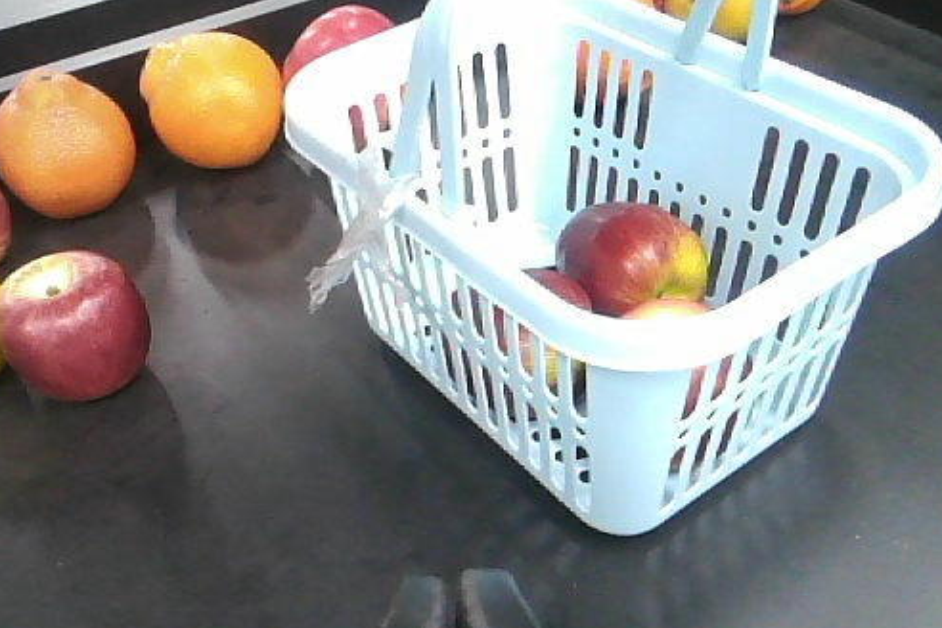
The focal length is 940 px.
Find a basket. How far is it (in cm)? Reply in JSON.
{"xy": [531, 102], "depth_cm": 55.7}
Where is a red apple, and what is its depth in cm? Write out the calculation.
Location: (623, 249)
Opposite edges: (558, 258), (707, 258)
Apparent span = 707 − 558 = 149 px
Actual span ≈ 7.8 cm
Distance from the camera = focal length × actual span / apparent span = 940 × 7.8 / 149 = 49.2 cm
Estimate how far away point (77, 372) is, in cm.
50.7
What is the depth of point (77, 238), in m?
0.658
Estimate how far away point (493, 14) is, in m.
0.510
